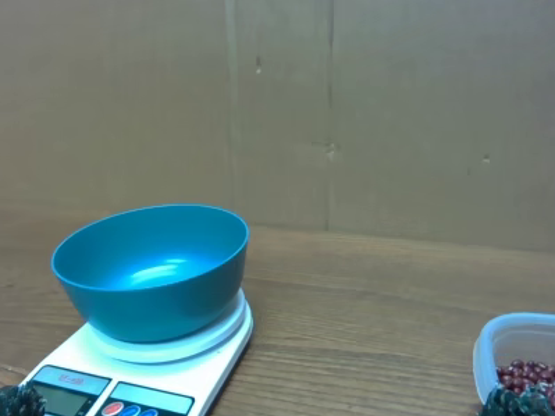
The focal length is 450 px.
Input: Facing the same way as the lens, would the scale @ [130, 393] be off to your left or right?
Output: left
Input: Facing the lens head-on, would the scale @ [130, 393] be off to your left or right?
Output: right
